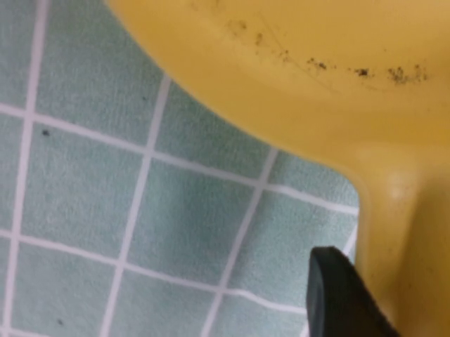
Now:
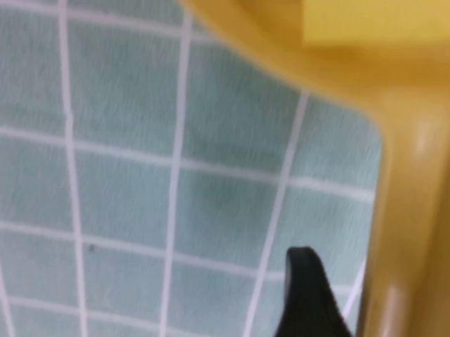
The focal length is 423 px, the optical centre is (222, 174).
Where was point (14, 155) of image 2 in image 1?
out of view
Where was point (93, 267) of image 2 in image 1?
[40, 172]
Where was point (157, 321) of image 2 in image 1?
[115, 254]
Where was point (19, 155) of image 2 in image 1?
out of view
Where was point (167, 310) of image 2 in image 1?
[130, 238]
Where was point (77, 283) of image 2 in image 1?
[15, 195]
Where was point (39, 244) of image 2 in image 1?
out of view
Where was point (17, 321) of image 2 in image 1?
out of view
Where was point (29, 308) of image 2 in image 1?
out of view
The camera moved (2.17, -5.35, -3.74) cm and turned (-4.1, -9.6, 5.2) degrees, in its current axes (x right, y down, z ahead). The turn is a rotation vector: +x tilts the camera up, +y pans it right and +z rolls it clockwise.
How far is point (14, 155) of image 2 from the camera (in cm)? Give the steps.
Match in image 1: out of view, so can't triangulate
Depth by eye ≈ 18.2 cm
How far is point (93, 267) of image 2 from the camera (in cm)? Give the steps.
Match in image 1: (40, 172)
Lens distortion: small
With the camera's turn undone = (40, 172) rotated by (4.1, 9.6, -5.2) degrees = (118, 155)
Shift in y = 155 - 267 = -112 px
Pixels from centre = 155 - 174 = -19 px
Depth = (focal length * move down - pixels from centre * move ahead) / shift = (423 * (-5.35) - (-19) * (-3.74)) / (-112) = (-2263.05 - 71.06) / (-112) = -2334.11 / (-112) = 20.8 cm
